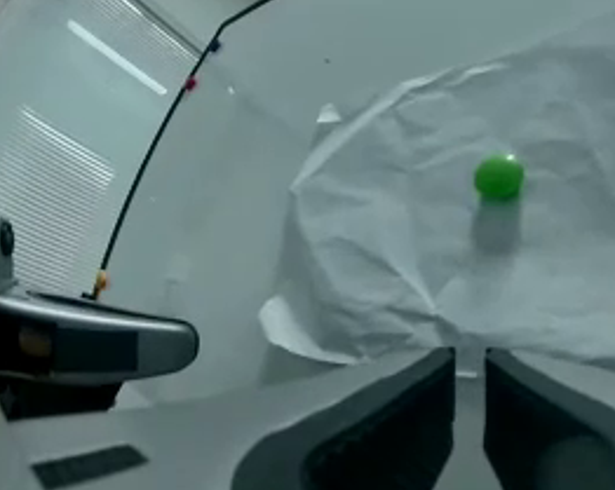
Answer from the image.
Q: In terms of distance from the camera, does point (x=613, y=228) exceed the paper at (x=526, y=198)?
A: No
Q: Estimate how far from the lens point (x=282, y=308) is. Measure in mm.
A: 266mm
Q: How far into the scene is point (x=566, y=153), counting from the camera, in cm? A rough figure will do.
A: 15cm
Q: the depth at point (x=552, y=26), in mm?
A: 177mm
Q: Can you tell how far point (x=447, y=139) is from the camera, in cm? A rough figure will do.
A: 21cm
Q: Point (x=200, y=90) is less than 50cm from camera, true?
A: No
